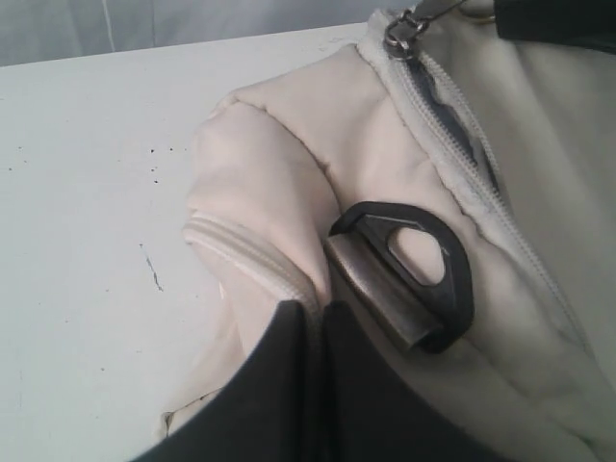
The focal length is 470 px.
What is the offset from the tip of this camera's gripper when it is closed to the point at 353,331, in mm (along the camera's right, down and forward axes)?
(8, -7, -21)

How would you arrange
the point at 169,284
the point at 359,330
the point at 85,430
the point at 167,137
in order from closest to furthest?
1. the point at 359,330
2. the point at 85,430
3. the point at 169,284
4. the point at 167,137

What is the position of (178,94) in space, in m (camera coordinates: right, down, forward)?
(-0.118, -0.106, 0.440)

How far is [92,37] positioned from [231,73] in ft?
0.552

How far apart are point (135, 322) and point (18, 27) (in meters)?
0.354

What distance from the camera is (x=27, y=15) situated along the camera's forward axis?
470 millimetres

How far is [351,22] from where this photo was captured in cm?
66.0

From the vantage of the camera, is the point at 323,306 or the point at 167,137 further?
the point at 167,137

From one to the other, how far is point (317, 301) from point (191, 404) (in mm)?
191

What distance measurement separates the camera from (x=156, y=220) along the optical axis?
0.349 meters

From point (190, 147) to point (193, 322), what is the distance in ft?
0.522

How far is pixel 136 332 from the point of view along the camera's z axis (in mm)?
296

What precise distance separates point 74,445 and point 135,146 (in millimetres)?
224

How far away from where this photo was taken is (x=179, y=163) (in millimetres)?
388

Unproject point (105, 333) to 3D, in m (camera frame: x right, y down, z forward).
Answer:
(-0.123, 0.076, 0.293)

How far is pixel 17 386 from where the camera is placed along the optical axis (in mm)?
268

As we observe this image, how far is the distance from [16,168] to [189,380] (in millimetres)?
213

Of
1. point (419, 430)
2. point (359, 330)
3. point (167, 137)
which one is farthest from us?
point (167, 137)

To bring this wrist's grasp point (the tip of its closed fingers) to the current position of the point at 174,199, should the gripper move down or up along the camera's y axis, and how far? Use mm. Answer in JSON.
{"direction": "up", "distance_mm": 40}

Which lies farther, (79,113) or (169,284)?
(79,113)

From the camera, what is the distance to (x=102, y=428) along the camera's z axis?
26.2 cm

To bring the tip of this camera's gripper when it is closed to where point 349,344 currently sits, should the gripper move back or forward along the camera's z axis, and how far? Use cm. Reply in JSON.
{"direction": "back", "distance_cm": 2.7}

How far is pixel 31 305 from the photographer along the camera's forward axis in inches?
11.68

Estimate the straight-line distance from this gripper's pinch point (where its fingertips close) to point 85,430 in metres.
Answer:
0.205

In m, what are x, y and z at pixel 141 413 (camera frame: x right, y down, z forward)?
(-0.093, 0.114, 0.269)

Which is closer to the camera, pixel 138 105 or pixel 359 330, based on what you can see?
pixel 359 330

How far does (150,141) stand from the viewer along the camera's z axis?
398 mm
